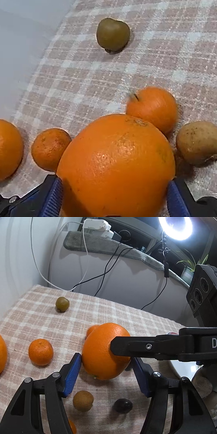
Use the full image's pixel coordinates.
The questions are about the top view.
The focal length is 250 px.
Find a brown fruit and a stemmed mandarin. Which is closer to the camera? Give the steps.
Brown fruit: at (199, 142), depth ≈ 13.6 cm
Stemmed mandarin: at (152, 108), depth ≈ 15.7 cm
Comparison: 13.6 < 15.7
Closer: brown fruit
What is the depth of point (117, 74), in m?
0.23
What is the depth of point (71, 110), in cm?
24.8
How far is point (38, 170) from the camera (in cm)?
24.8
